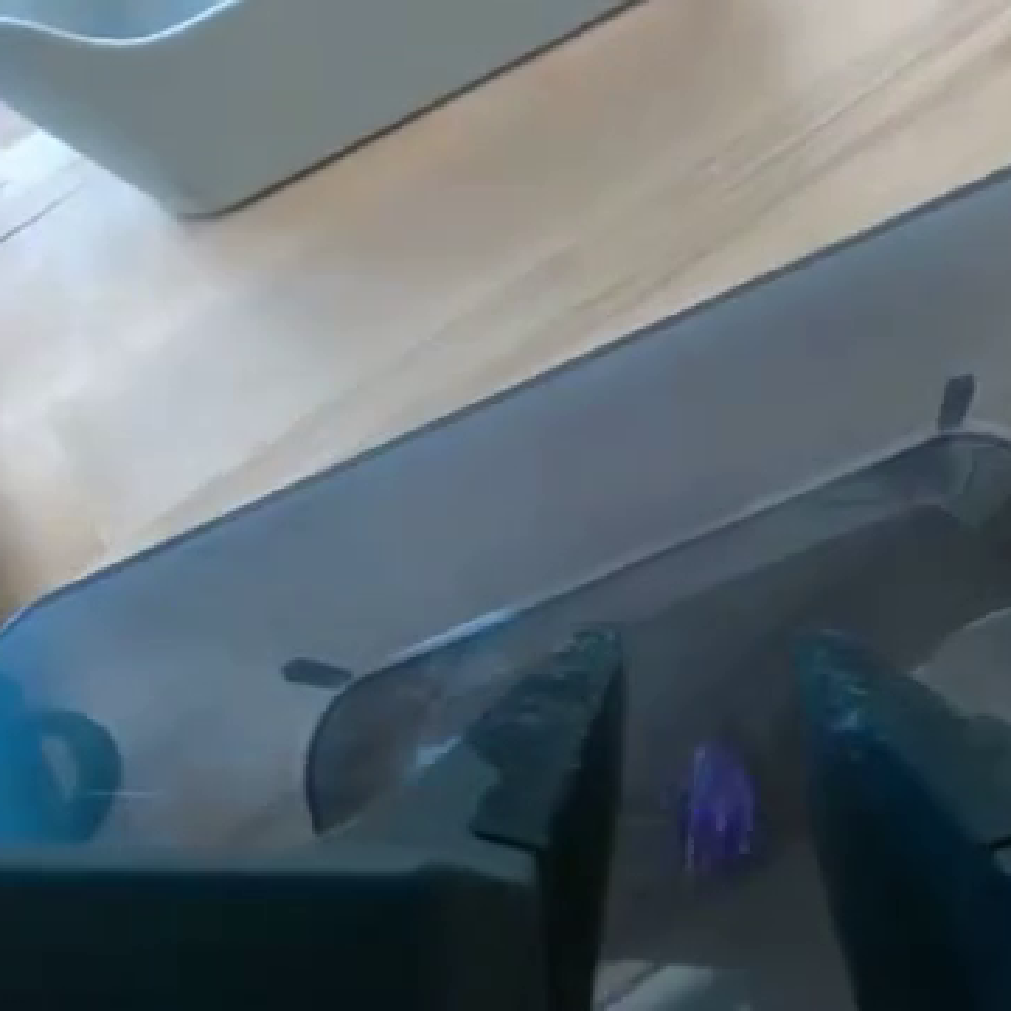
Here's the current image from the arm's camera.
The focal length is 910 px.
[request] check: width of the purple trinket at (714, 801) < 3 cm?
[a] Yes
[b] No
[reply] [a]
